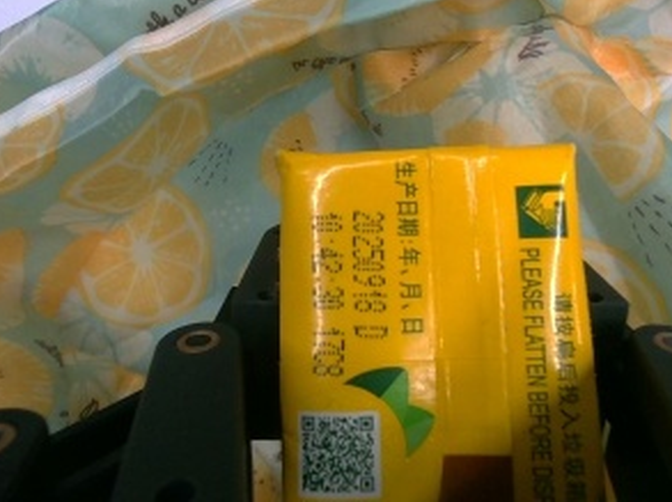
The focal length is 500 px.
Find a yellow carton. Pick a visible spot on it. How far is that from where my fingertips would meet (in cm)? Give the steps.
Where the fingertips would meet: at (404, 260), depth ≈ 11.4 cm
Yellow carton: at (427, 296), depth ≈ 5.4 cm
Forward = object depth − fingertip depth = 5.4 − 11.4 = -6.0 cm
Right of the fingertips ≈ -0.2 cm
Down from the fingertips ≈ 0.0 cm
Total distance = √(forward² + right² + down²) = √((-6.0)² + (-0.2)² + 0.0²) = 6.0 cm
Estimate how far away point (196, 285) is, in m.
0.167
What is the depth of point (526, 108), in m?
0.124
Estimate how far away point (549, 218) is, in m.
0.055
